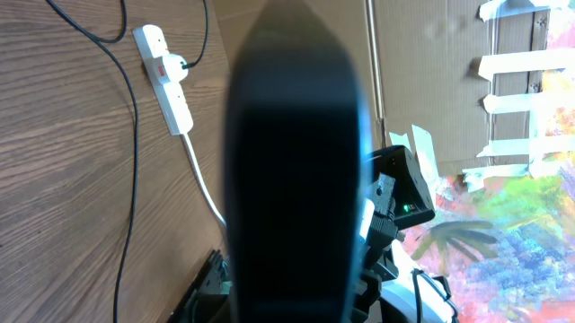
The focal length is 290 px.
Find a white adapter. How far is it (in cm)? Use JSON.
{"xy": [166, 73], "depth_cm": 51.8}
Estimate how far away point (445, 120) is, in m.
0.88
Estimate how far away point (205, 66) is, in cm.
76.5
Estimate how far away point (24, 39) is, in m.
0.34
